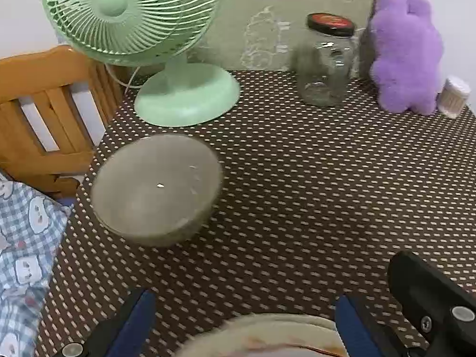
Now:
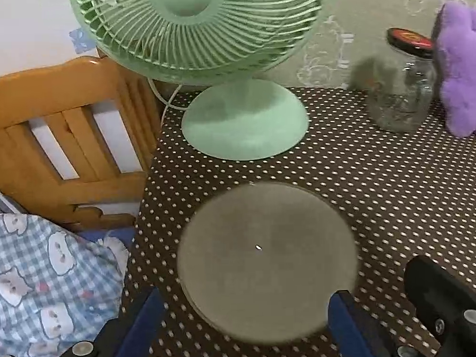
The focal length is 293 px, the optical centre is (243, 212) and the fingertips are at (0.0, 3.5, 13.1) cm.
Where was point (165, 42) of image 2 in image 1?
[103, 35]
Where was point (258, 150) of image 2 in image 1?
[189, 119]
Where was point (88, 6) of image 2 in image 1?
[54, 9]
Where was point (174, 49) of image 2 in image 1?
[109, 40]
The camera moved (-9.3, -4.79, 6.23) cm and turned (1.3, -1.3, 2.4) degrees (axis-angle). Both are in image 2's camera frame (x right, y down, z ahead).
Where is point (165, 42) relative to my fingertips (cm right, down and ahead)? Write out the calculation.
In image 1: (103, 35)
Lens distortion: too large to triangulate
Depth ≈ 19.3 cm
Right of the camera ≈ -6.0 cm
Down from the camera ≈ -13.1 cm
From the fingertips = (right, down, depth) - fingertips = (-6.0, -13.1, 19.3) - (0.0, 3.5, 13.1) = (-6.0, -16.6, 6.2) cm
If I closed now, would that point be between the fingertips? no
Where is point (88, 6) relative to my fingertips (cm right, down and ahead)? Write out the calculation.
In image 1: (54, 9)
Lens distortion: too large to triangulate
Depth ≈ 17.1 cm
Right of the camera ≈ -12.7 cm
Down from the camera ≈ -17.0 cm
From the fingertips = (right, down, depth) - fingertips = (-12.7, -17.0, 17.1) - (0.0, 3.5, 13.1) = (-12.7, -20.5, 4.0) cm
If I closed now, would that point be between the fingertips? no
